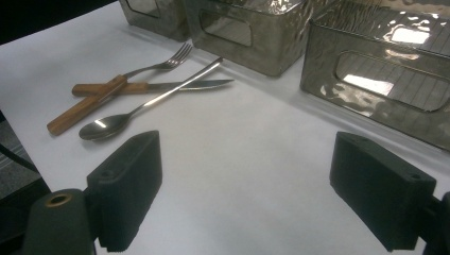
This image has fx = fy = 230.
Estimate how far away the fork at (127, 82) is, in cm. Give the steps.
Actual size ≈ 20.4 cm
Endpoints: (48, 128), (191, 46)
Size in pixels = √((191 - 48)² + (128 - 46)²) = 165 px
Distance = focal length × actual size / size in pixels = 230 × 20.4 / 165 = 28.4 cm
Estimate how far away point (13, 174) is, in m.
1.028
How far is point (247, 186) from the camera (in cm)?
18.9
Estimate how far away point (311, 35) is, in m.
0.206
